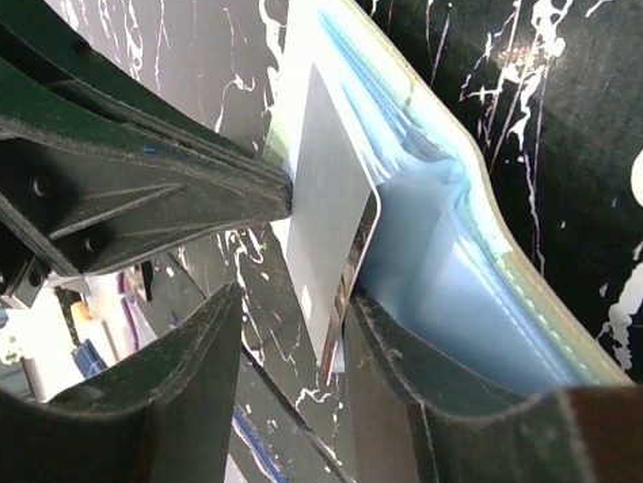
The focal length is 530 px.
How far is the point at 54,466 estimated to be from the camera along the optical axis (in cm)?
4.3

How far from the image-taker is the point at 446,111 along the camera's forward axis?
0.377 feet

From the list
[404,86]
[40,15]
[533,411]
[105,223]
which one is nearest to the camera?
[533,411]

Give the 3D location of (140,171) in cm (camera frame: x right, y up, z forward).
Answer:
(-5.7, 2.2, 16.4)

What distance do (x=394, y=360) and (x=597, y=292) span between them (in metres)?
0.048

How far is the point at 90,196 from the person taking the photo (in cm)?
17.2

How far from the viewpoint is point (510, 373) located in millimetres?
102

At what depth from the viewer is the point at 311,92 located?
143mm

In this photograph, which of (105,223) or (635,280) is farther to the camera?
(105,223)

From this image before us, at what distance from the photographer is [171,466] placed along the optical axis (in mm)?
68

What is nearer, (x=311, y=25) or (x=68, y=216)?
(x=311, y=25)

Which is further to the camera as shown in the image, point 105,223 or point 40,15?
point 105,223

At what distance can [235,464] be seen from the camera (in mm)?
392

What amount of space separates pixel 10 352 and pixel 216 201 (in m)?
1.448

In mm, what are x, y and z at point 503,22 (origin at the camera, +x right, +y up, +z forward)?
(37, 44, 108)

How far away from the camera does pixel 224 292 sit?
136 millimetres

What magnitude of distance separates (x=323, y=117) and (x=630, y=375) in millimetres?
90

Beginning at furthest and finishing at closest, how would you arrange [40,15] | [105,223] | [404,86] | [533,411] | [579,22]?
1. [105,223]
2. [40,15]
3. [404,86]
4. [579,22]
5. [533,411]

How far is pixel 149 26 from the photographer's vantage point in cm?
26.7

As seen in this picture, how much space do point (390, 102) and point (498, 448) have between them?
8.9 centimetres

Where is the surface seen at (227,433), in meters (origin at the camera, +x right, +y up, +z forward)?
(-0.021, -0.043, 0.118)

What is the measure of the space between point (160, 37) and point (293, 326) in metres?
0.157

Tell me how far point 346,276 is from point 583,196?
2.27 inches
